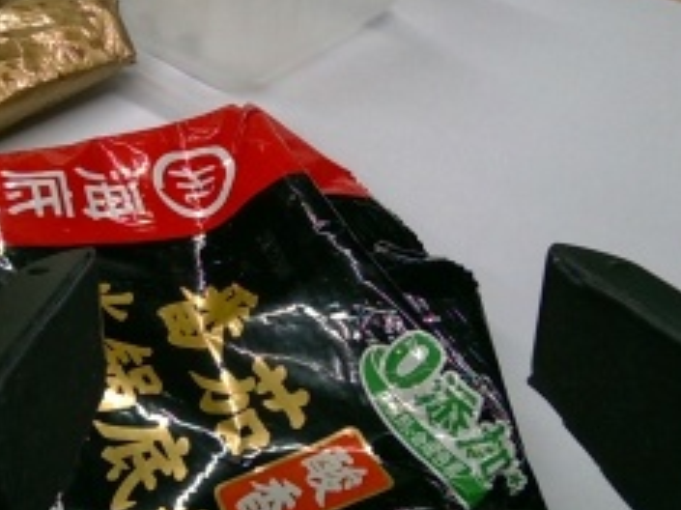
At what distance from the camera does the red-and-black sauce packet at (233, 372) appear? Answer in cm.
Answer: Approx. 14.4 cm.
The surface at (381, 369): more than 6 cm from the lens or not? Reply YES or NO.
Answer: YES.
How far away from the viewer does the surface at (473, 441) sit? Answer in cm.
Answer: Approx. 12.8 cm.
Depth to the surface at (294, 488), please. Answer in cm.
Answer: Approx. 12.3 cm.
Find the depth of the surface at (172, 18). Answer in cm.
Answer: Approx. 25.0 cm.
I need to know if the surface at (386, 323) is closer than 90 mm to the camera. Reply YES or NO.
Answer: NO.
